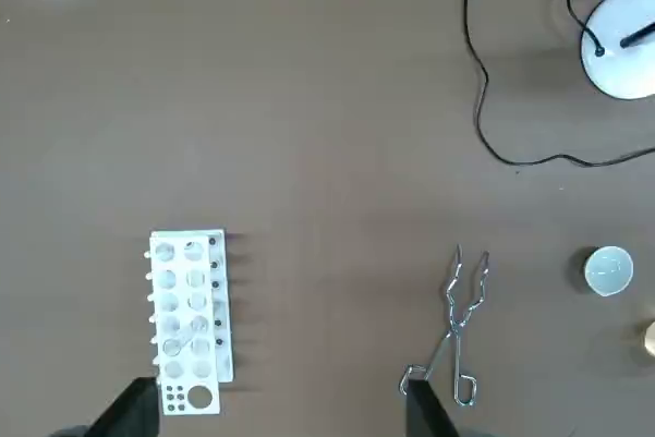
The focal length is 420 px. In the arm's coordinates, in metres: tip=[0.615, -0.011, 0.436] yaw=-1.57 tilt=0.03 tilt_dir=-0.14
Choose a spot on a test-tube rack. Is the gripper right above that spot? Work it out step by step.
Test-tube rack: at (190, 307)
Spot straight below the gripper: (306, 253)
Gap right in the picture ≈ -0.136 m
Gap up in the picture ≈ -0.055 m
Picture right, in the arm's axes = (cos(yaw), sin(yaw)) = (cos(-1.57), sin(-1.57)) = (0.001, -1.000)
Picture up, in the arm's axes = (-sin(yaw), cos(yaw)) = (1.000, 0.001)
Move = gap right * picture right + gap up * picture up = -0.136 * (0.001, -1.000) + (-0.055) * (1.000, 0.001) = (-0.055, 0.136) m
New position = tip + move = (0.615, -0.011) + (-0.055, 0.136) = (0.560, 0.125) m
Distance to move = sqrt((-0.055)^2 + 0.136^2) = 0.147 m
Lined up (within 0.02 m)? 0.147 >= 0.02, so no
